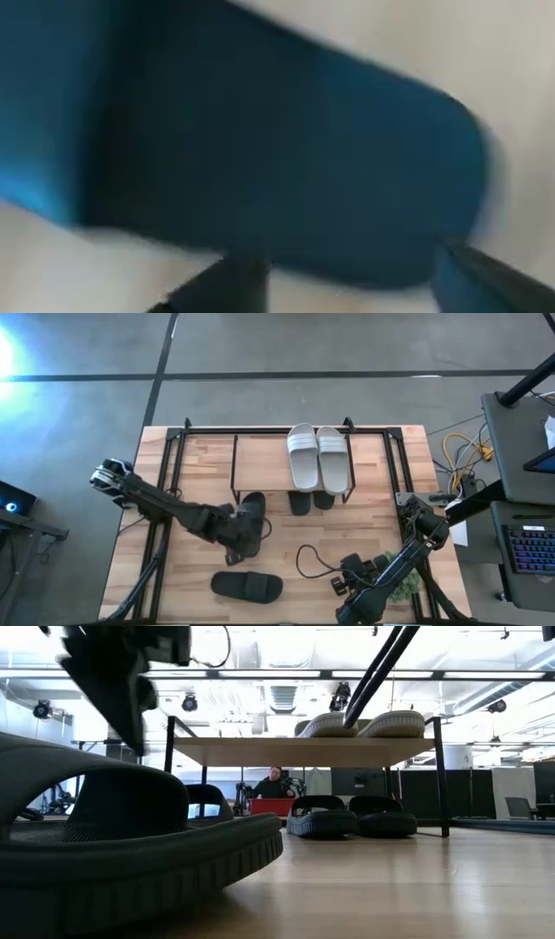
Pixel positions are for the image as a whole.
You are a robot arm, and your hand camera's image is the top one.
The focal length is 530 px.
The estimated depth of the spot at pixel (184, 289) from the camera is 0.08 metres.
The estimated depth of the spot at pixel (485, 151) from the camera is 0.21 metres.
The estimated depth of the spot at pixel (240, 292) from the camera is 0.08 metres.
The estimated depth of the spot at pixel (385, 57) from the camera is 0.21 metres.
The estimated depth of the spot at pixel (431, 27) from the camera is 0.21 metres.
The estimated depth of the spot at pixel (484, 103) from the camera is 0.21 metres.
